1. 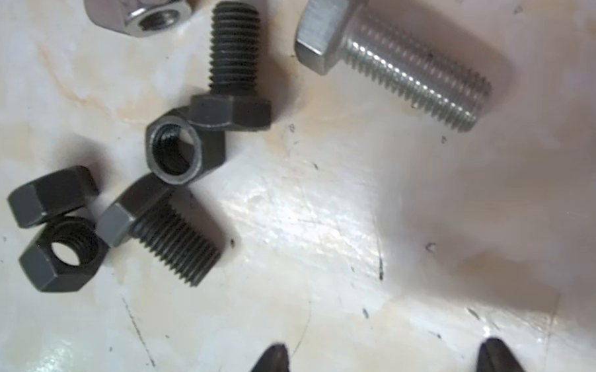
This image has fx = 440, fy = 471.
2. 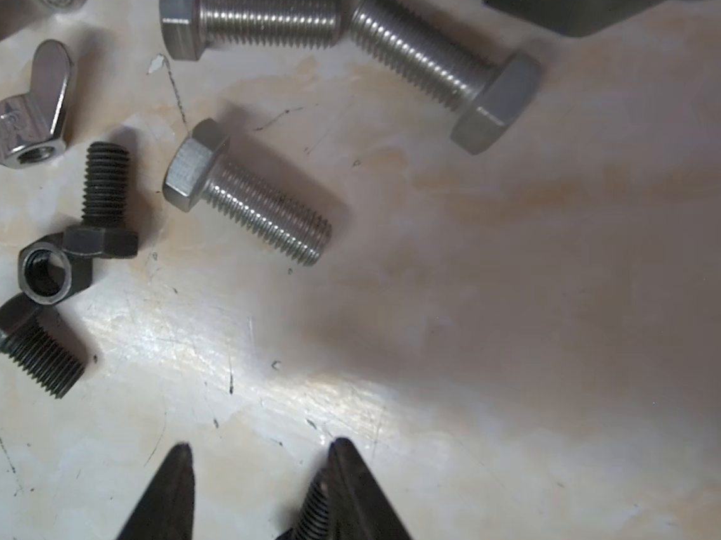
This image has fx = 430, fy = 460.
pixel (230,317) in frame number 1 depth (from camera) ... 17cm
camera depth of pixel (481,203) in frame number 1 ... 12cm
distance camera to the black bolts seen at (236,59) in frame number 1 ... 13cm
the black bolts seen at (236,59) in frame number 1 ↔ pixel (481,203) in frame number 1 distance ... 8cm
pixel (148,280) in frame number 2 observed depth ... 14cm
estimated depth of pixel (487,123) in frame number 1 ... 12cm
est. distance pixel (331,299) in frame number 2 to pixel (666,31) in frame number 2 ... 12cm
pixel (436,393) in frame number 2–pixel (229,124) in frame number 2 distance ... 11cm
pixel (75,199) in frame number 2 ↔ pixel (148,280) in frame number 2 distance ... 4cm
